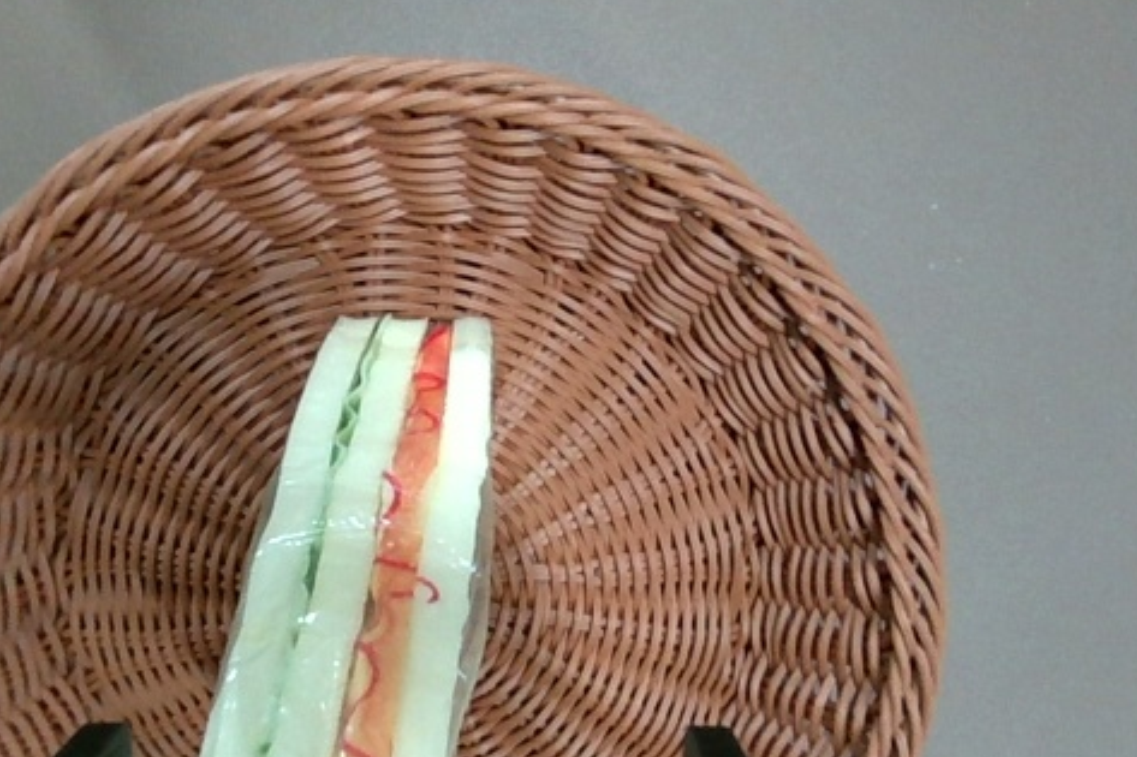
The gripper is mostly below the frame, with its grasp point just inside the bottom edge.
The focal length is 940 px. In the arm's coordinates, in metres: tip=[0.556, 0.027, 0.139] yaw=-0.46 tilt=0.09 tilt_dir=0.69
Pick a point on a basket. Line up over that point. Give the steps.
Basket: pixel (715, 513)
Where the gripper would land: (421, 672)
Error right in the image ≈ 0.090 m
Error up in the image ≈ 0.018 m
Image right, in the arm's axes = (cos(yaw), sin(yaw)) = (cos(-0.46), sin(-0.46)) = (0.896, -0.444)
Image up, in the arm's axes = (-sin(yaw), cos(yaw)) = (0.444, 0.896)
Move = error right × image right + error up × image up = 0.090 × (0.896, -0.444) + 0.018 × (0.444, 0.896) = (0.089, -0.024) m
New position = tip + move = (0.556, 0.027) + (0.089, -0.024) = (0.645, 0.003) m
Length of the move = √(0.089² + (-0.024)²) = 0.092 m
Already lined up (within 0.02 m)? 0.092 ≥ 0.02, so no
